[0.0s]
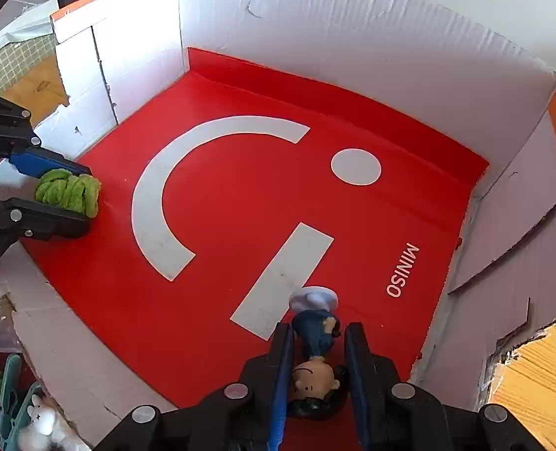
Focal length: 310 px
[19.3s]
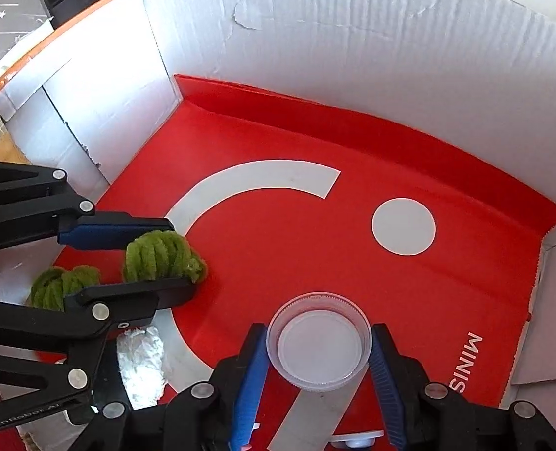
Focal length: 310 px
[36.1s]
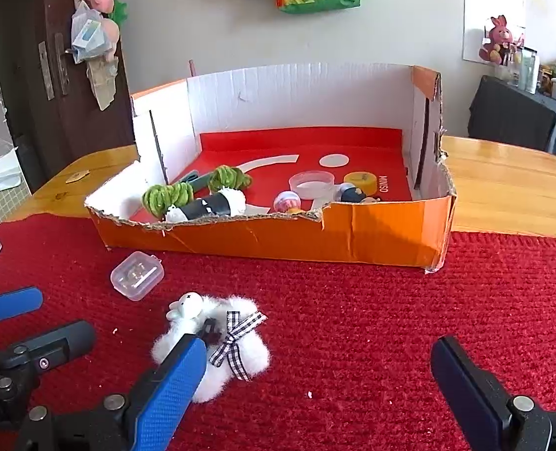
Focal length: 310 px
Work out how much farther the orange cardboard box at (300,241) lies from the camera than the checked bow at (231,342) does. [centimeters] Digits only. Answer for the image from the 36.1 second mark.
3.9
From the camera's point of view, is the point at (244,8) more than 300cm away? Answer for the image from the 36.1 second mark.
no
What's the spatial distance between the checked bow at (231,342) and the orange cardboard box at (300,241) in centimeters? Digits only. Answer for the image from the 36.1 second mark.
7.0
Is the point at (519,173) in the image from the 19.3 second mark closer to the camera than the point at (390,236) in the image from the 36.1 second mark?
yes
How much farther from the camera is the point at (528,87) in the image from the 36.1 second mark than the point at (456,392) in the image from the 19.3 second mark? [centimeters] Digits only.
68.9
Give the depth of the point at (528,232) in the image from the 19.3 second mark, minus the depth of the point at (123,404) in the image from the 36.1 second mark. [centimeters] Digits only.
5.7
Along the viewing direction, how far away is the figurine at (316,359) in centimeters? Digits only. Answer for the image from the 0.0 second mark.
10.2
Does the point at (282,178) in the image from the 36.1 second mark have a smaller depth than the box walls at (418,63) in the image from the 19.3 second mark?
no
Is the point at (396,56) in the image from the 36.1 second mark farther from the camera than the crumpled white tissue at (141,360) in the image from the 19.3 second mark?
yes
